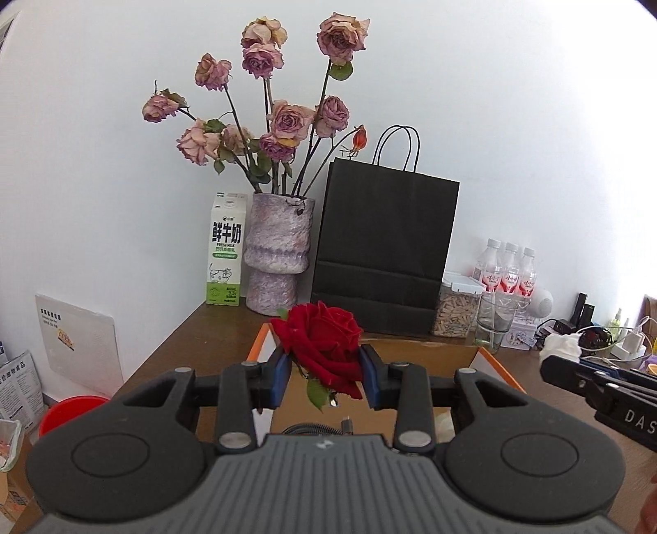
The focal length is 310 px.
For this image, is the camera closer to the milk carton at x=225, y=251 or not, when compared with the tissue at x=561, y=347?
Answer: no
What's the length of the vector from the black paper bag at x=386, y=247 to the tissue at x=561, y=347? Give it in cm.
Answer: They're about 43.7 cm apart.
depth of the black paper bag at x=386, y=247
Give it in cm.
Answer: I'd estimate 58.4 cm.
